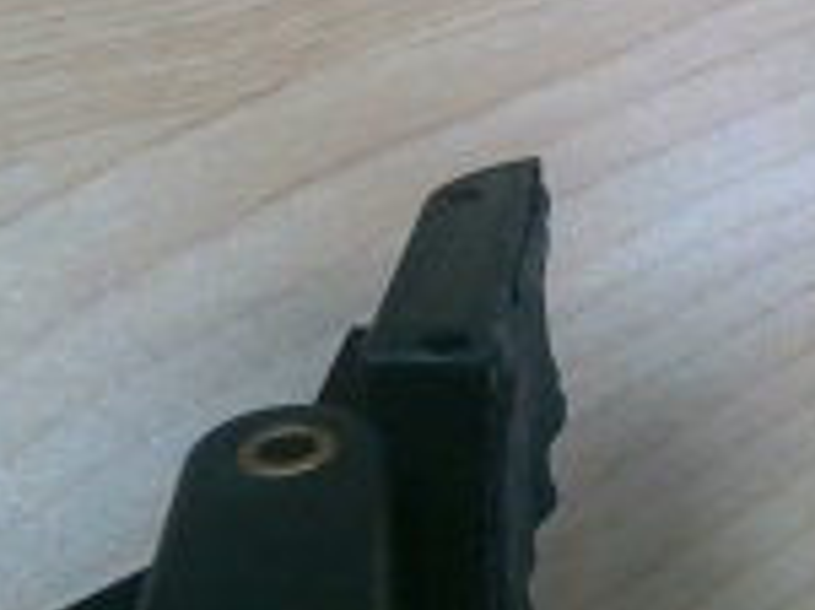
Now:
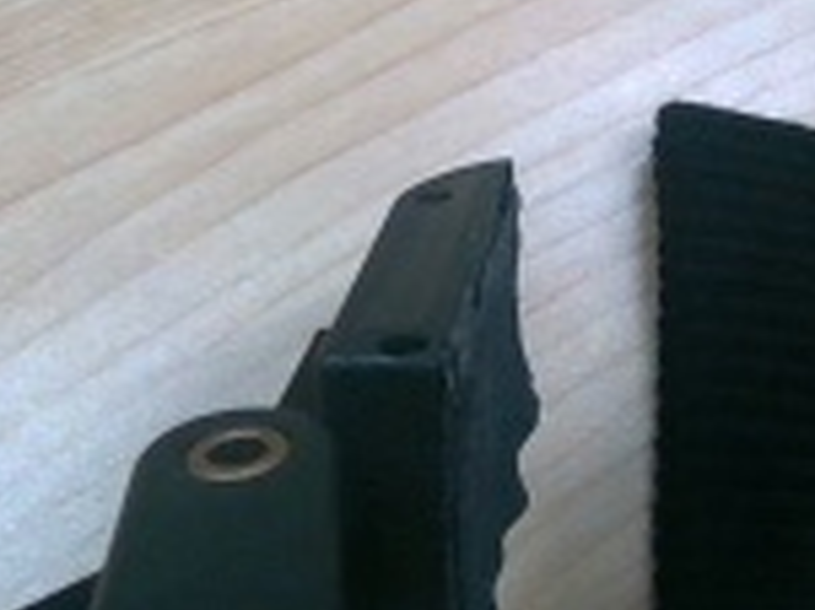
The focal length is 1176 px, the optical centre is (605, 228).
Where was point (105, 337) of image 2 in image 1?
hidden
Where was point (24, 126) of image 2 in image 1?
[354, 92]
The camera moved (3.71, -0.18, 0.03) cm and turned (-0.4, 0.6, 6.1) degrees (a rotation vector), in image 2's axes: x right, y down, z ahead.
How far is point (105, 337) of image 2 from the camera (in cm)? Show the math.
In image 1: hidden, so can't triangulate
Estimated depth ≈ 13.0 cm
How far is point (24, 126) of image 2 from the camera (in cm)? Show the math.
In image 1: (354, 92)
Lens distortion: small
Corrected for the turn = (354, 92) rotated by (0.4, -0.6, -6.1) degrees = (327, 112)
Shift in x = 327 - 24 = 303 px
Pixels from centre = 327 - 605 = -278 px
Depth = (focal length · move right - pixels from centre · move ahead) / shift = (1176 · 3.71 - (-278) · 0.03) / 303 = (4362.96 - (-8.34)) / 303 = 4371.3 / 303 = 14.4 cm
